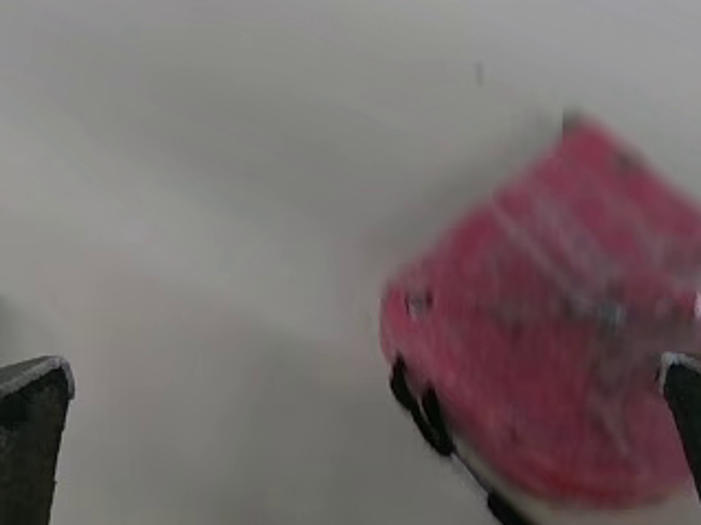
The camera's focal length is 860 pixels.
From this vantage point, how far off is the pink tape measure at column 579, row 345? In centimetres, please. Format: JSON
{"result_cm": 13.9}

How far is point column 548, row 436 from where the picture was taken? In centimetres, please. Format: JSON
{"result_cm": 13.2}

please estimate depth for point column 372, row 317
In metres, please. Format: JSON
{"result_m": 0.153}

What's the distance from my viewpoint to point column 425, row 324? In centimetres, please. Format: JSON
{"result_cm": 14.2}

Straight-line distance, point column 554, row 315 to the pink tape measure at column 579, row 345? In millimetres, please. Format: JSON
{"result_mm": 6}

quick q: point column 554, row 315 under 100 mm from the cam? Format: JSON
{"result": false}

